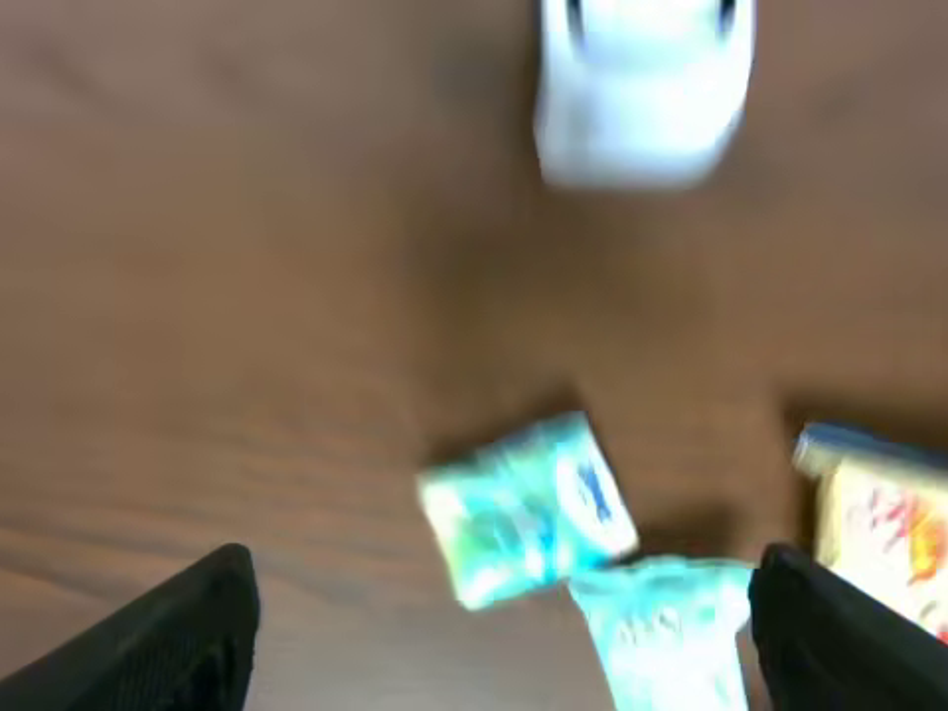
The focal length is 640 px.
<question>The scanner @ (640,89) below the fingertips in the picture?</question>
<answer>No.</answer>
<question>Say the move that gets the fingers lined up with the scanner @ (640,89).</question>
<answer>The horizontal and vertical correction to target the scanner @ (640,89) is 5.7 centimeters to the right and 5.6 centimeters up.</answer>
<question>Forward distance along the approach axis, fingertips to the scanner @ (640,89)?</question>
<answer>The forward offset of the scanner @ (640,89) from the gripper's fingertips along the gripper's pointing direction is 20.8 centimeters.</answer>
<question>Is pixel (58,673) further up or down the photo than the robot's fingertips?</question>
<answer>Pixel (58,673) is further down in the photo.</answer>
